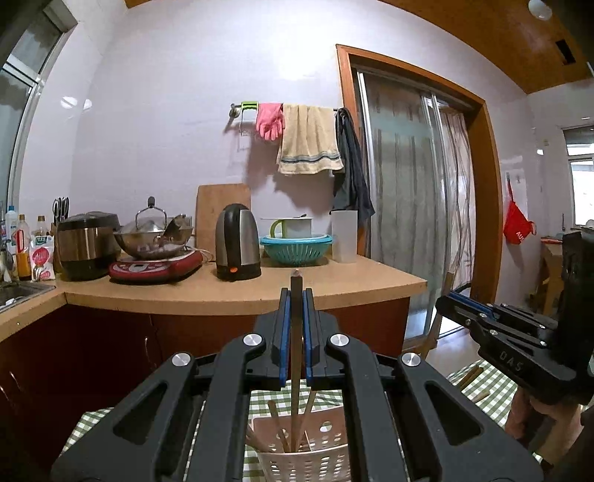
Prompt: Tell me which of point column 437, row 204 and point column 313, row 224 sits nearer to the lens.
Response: point column 313, row 224

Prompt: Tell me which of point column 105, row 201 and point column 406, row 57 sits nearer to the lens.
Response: point column 105, row 201

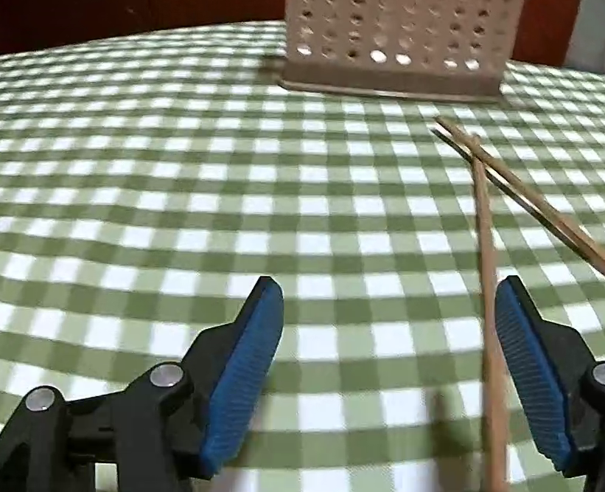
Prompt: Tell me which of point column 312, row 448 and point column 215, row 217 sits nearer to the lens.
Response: point column 312, row 448

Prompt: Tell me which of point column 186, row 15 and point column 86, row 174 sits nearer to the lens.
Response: point column 86, row 174

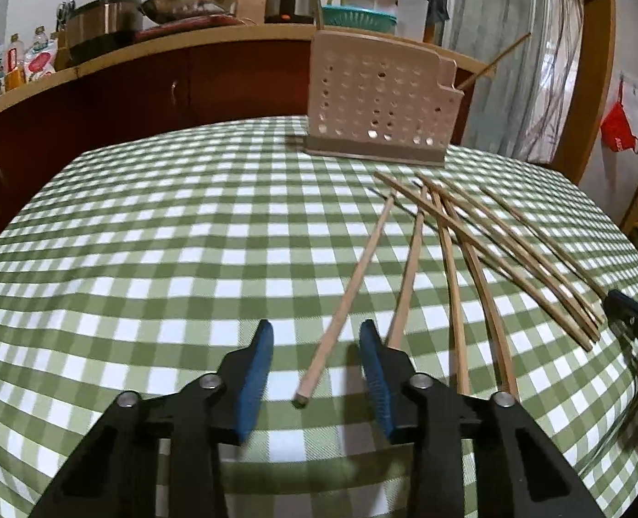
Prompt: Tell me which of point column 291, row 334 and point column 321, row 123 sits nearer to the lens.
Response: point column 291, row 334

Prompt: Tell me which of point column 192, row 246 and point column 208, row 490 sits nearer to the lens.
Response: point column 208, row 490

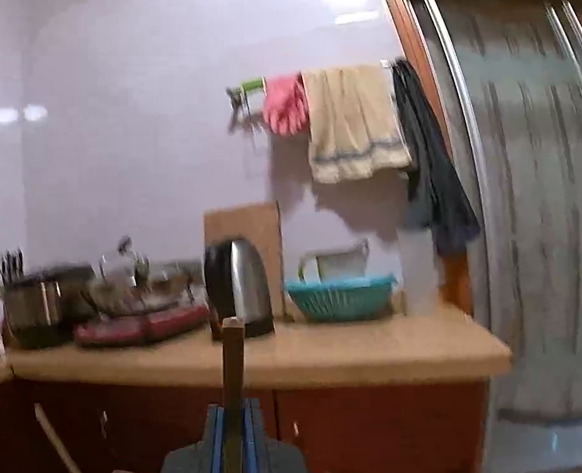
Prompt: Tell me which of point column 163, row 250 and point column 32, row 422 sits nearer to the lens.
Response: point column 32, row 422

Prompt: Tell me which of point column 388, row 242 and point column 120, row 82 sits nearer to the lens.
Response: point column 388, row 242

